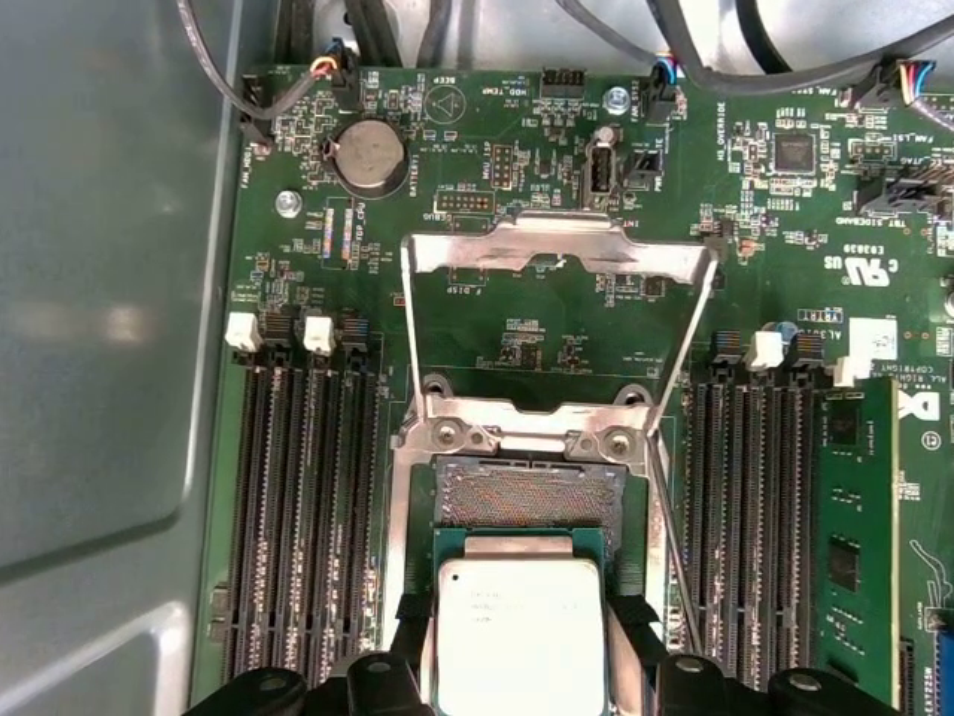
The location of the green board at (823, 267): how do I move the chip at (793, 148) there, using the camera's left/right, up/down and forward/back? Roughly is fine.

right 7 mm / down 35 mm / back 3 mm

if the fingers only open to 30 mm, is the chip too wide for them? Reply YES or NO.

NO

